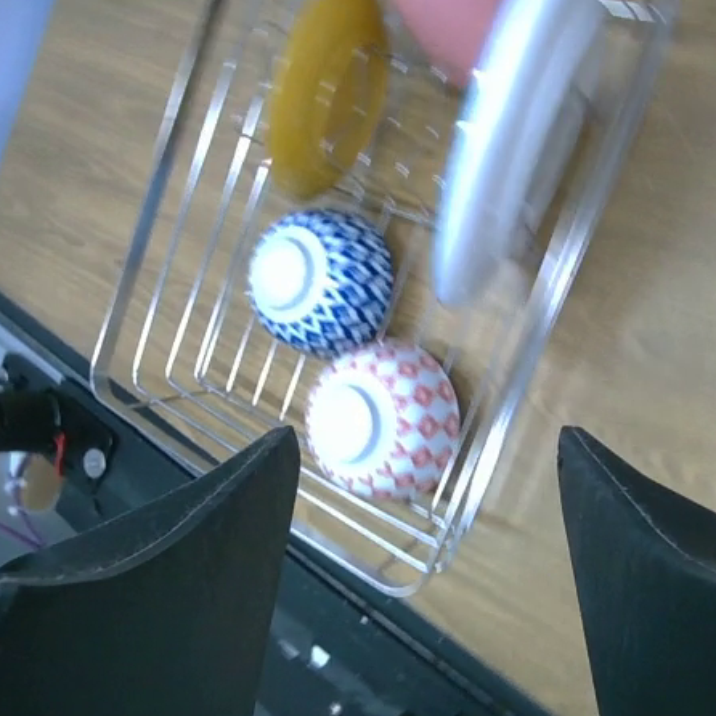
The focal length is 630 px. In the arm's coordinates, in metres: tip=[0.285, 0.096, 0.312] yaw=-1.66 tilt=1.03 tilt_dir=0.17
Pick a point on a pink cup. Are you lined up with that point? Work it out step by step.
Pink cup: at (445, 5)
Spot straight below the gripper: (617, 428)
Gap right in the image ≈ -0.069 m
Gap up in the image ≈ 0.243 m
Image right, in the arm's axes = (cos(yaw), sin(yaw)) = (cos(-1.66), sin(-1.66)) = (-0.089, -0.996)
Image up, in the arm's axes = (-sin(yaw), cos(yaw)) = (0.996, -0.089)
Move = gap right * image right + gap up * image up = -0.069 * (-0.089, -0.996) + 0.243 * (0.996, -0.089) = (0.248, 0.047) m
Goal = tip + move = (0.285, 0.096) + (0.248, 0.047) = (0.533, 0.143) m
Length of the move = sqrt(0.248^2 + 0.047^2) = 0.252 m
Lined up (within 0.02 m)? 0.252 >= 0.02, so no
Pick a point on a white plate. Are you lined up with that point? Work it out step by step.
White plate: at (535, 77)
Spot straight below the gripper: (617, 428)
Gap right in the image ≈ 0.000 m
Gap up in the image ≈ 0.148 m
Image right, in the arm's axes = (cos(yaw), sin(yaw)) = (cos(-1.66), sin(-1.66)) = (-0.089, -0.996)
Image up, in the arm's axes = (-sin(yaw), cos(yaw)) = (0.996, -0.089)
Move = gap right * image right + gap up * image up = 0.000 * (-0.089, -0.996) + 0.148 * (0.996, -0.089) = (0.147, -0.013) m
Goal = tip + move = (0.285, 0.096) + (0.147, -0.013) = (0.432, 0.083) m
Length of the move = sqrt(0.147^2 + (-0.013)^2) = 0.148 m
Lined up (within 0.02 m)? 0.148 >= 0.02, so no
